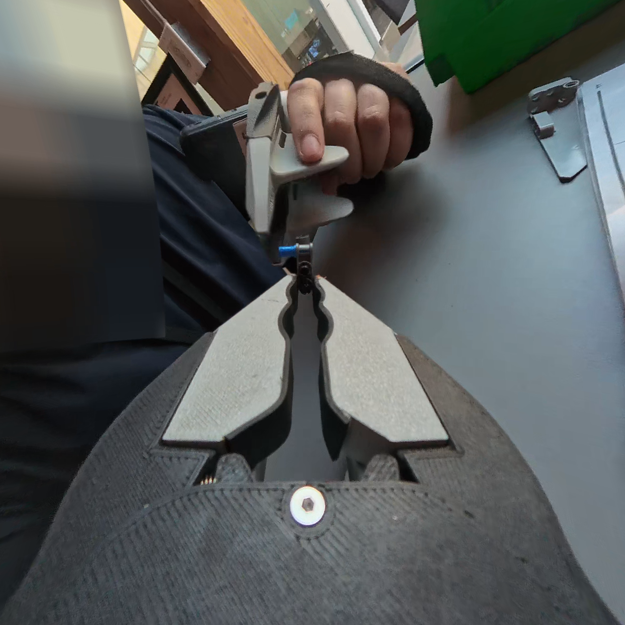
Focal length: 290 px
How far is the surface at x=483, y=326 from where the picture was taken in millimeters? ~152 millimeters
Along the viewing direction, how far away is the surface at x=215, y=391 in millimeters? ~75 millimeters
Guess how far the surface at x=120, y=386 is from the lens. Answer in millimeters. ~259 millimeters
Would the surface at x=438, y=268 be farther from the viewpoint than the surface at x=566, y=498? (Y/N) Y
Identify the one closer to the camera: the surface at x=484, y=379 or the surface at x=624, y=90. the surface at x=484, y=379
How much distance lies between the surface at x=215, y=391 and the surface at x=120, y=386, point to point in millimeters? ~240 millimeters
